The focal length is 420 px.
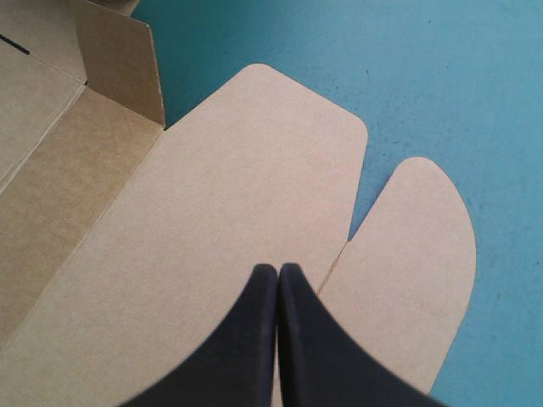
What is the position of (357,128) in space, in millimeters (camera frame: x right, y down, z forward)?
(80, -51, 388)

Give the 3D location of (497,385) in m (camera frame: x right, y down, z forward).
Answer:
(0.166, 0.148, 0.309)

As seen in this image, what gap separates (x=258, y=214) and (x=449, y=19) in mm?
281

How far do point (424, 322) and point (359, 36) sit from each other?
27.5 cm

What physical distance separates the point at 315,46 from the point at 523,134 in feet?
0.687

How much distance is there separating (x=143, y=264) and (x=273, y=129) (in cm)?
16.3

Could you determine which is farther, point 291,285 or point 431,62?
point 431,62

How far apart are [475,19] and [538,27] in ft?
0.201

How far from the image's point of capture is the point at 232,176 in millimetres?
361

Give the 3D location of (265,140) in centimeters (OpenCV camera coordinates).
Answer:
(-0.4, -4.0, 38.0)

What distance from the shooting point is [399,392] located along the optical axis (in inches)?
2.48

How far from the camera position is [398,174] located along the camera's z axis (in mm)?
370

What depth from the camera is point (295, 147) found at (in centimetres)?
37.9

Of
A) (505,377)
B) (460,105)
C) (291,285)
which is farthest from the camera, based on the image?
(460,105)

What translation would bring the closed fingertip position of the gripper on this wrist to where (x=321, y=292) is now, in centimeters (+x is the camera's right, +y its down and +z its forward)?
(3.9, 5.3, 20.8)

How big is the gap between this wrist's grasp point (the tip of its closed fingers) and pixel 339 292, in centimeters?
22.2

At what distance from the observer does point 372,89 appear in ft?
1.317

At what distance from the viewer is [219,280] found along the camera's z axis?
0.323m

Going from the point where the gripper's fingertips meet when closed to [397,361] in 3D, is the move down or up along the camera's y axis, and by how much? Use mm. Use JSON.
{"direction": "down", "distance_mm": 100}

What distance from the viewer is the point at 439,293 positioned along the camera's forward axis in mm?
333

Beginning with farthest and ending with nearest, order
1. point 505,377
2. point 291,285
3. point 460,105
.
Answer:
point 460,105 → point 505,377 → point 291,285

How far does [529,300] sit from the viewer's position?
1.082ft

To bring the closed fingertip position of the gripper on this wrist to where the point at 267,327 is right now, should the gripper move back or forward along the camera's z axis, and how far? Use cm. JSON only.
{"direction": "back", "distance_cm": 3.7}

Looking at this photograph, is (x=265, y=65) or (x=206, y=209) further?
(x=265, y=65)

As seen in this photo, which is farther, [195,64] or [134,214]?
[195,64]

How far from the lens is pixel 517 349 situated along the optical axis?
1.042 ft

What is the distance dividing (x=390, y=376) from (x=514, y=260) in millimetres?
326
